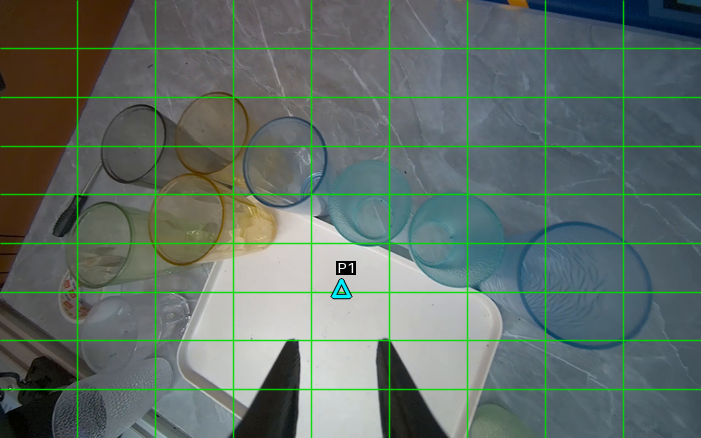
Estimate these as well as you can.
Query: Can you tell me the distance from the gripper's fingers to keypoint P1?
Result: 24.9 centimeters
